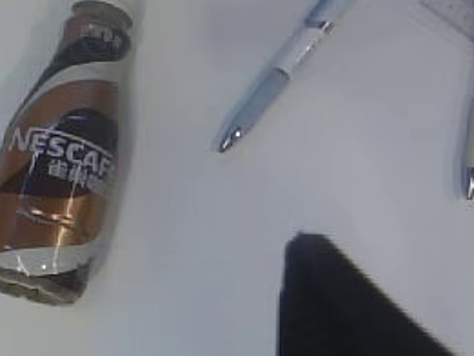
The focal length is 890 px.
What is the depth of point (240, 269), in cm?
45.2
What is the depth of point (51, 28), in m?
0.49
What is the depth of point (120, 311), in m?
0.44
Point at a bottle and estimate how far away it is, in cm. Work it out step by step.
Position in the image: (55, 175)
Edge pixels: (13, 118), (120, 153)
Apparent span = sqrt((120 - 13)^2 + (153 - 118)^2) = 113 px
Actual span ≈ 5.4 cm
Depth = focal length * actual span / apparent span = 890 * 5.4 / 113 = 42.5 cm
